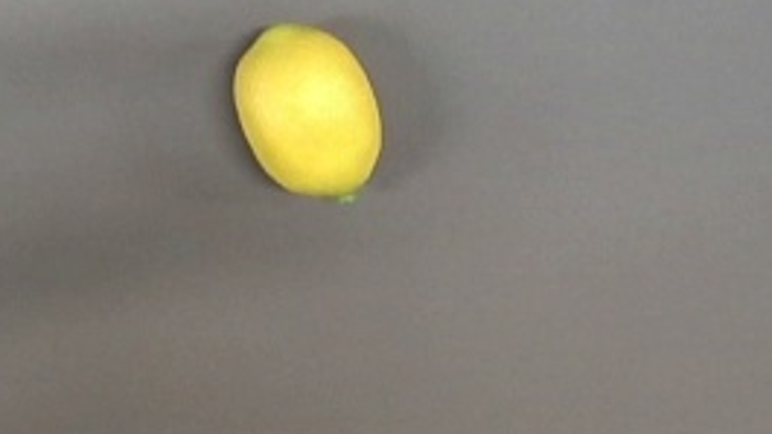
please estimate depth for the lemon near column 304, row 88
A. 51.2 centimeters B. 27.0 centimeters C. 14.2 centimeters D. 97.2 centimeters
A
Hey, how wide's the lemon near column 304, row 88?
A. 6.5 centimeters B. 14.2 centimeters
A
